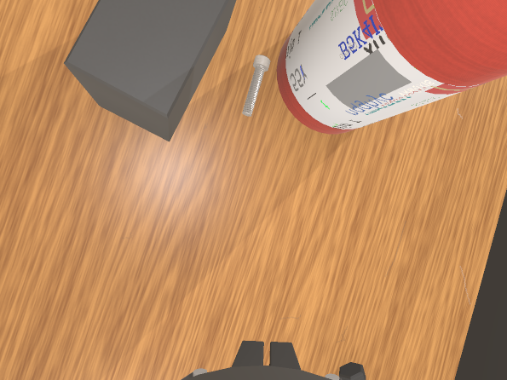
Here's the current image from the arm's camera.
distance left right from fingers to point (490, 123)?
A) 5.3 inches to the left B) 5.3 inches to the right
B
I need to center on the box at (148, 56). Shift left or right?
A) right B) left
B
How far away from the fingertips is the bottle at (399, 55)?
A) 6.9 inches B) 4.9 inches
B
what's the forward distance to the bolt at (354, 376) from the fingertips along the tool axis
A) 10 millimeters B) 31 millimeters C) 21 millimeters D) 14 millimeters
B
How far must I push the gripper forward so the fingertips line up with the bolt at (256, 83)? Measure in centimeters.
1.9 centimeters
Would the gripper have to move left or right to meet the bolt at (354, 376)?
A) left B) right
B
